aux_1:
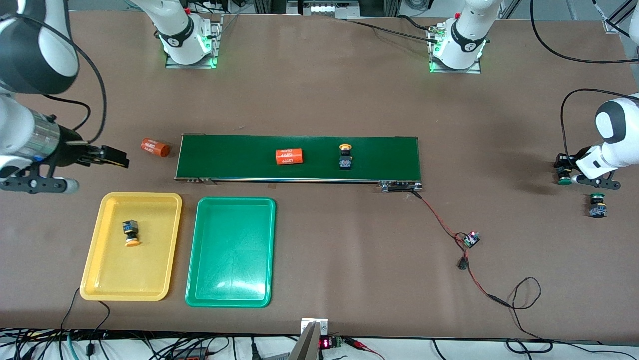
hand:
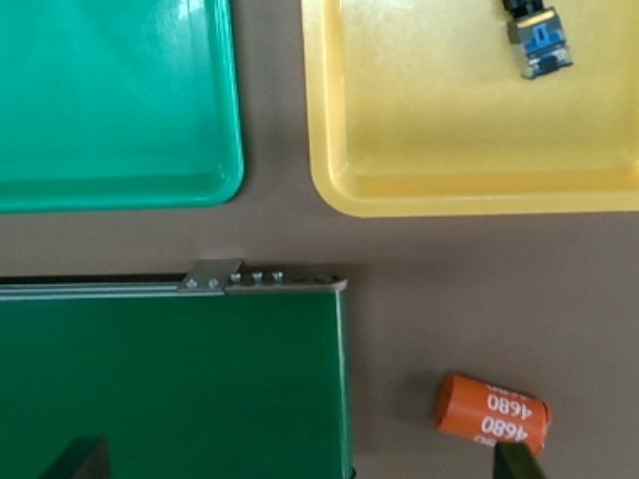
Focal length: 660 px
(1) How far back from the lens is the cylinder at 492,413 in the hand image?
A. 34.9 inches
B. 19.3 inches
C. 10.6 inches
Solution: B.
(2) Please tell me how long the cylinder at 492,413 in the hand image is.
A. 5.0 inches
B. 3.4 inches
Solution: B.
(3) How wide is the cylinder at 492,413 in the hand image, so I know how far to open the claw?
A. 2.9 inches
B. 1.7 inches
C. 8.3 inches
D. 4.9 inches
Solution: B.
